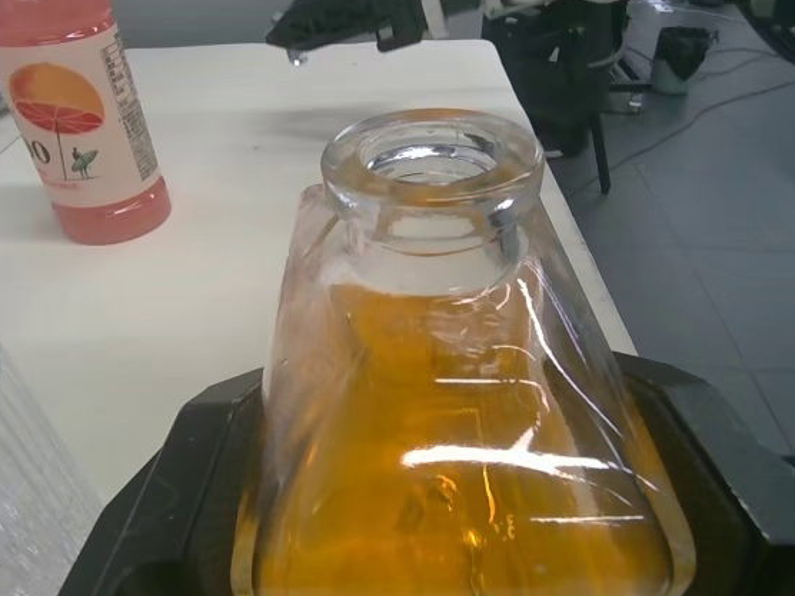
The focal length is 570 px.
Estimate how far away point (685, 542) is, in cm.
6.2
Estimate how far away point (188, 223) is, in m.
0.33
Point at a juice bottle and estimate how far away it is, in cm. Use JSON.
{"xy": [52, 42], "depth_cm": 25.2}
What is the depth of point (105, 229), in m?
0.30
